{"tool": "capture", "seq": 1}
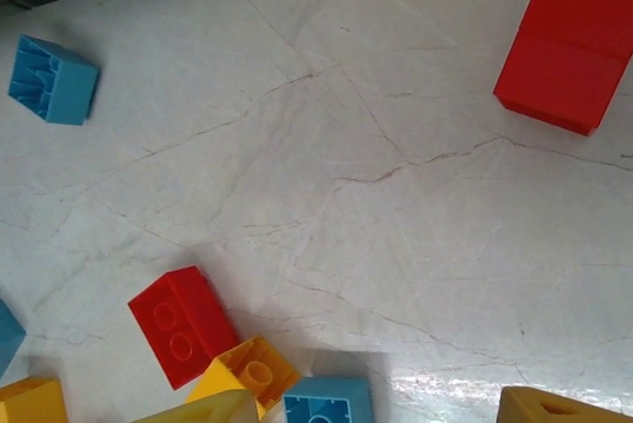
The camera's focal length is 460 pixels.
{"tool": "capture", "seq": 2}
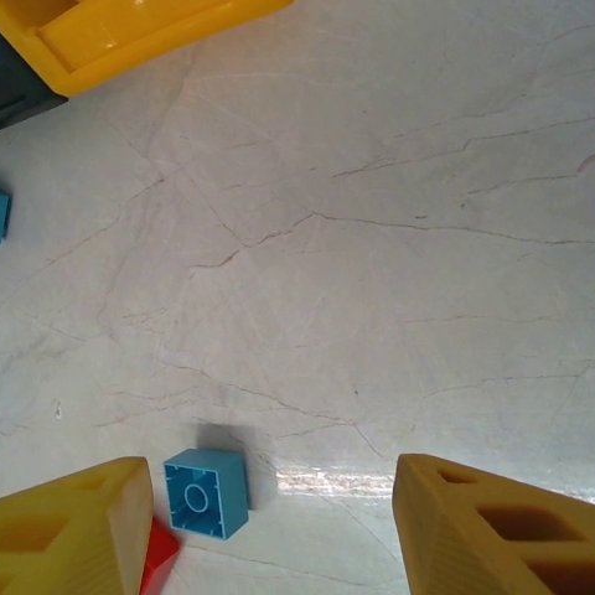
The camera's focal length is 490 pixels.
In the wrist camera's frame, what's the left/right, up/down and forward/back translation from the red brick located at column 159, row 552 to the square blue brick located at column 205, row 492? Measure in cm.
2.6 cm right, then 4.1 cm up, then 2.8 cm back
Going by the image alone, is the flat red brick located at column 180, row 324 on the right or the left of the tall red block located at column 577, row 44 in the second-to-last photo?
left
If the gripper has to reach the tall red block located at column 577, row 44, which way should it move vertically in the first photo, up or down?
up
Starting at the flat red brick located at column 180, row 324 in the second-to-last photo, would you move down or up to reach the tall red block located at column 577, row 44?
up
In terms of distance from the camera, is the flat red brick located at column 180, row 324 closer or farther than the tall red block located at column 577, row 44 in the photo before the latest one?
farther
